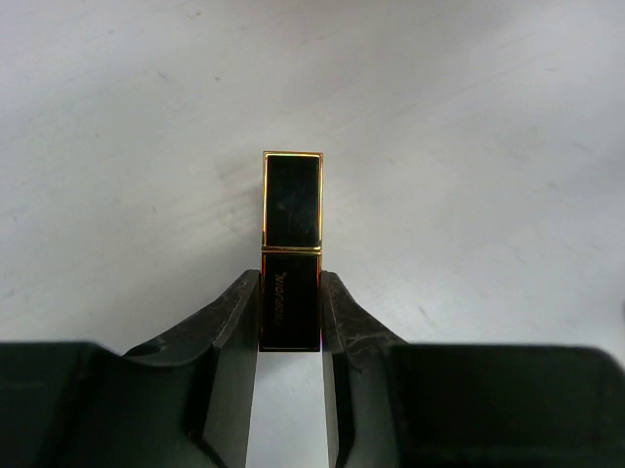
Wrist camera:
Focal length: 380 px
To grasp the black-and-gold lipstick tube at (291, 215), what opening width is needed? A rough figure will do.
Just about 2 cm.
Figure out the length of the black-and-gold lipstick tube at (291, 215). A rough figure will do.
Estimated 7 cm.
